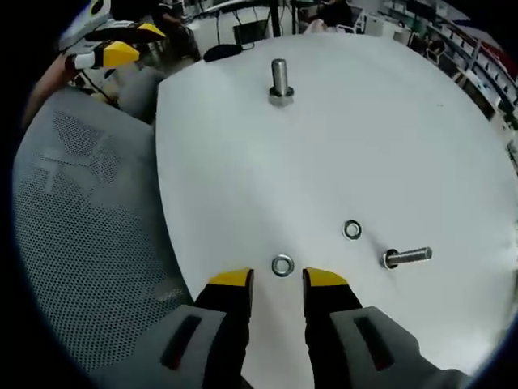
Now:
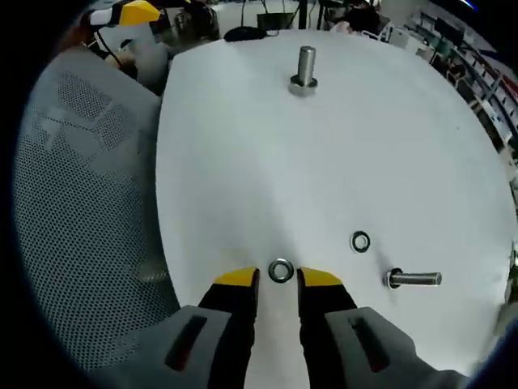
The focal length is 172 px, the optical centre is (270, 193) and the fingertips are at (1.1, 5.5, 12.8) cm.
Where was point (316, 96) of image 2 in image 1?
[294, 104]
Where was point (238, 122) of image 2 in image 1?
[227, 140]
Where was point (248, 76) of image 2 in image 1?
[231, 93]
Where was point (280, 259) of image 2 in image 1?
[281, 255]
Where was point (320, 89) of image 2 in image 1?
[298, 97]
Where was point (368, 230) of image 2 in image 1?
[358, 218]
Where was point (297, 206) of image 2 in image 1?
[289, 207]
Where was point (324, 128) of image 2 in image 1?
[305, 132]
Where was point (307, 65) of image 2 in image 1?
[280, 76]
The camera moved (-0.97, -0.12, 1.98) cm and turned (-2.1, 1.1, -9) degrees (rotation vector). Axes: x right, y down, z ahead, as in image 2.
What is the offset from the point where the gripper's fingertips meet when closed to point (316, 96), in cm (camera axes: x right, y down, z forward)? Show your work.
In image 1: (294, 104)
Lens distortion: too large to triangulate
Estimated depth ≈ 19.8 cm
Right of the camera ≈ 6.1 cm
Down from the camera ≈ -13.0 cm
Offset = (right, down, depth) − fingertips = (6.1, -13.0, 19.8) − (1.1, 5.5, 12.8) = (5.0, -18.5, 7.0) cm
Is that point where the fingertips would close? no
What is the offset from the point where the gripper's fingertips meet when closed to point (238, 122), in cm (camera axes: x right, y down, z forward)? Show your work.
In image 1: (227, 140)
Lens distortion: small
Without the rotation = (227, 140) rotated by (2.1, -1.1, 9) degrees = (232, 126)
Disparity in x = 232 − 238 = -6 px, too small to triangulate
Estimated depth ≈ 18.0 cm
Right of the camera ≈ -3.6 cm
Down from the camera ≈ -8.0 cm
Offset = (right, down, depth) − fingertips = (-3.6, -8.0, 18.0) − (1.1, 5.5, 12.8) = (-4.7, -13.5, 5.2) cm
Is that point where the fingertips would close? no
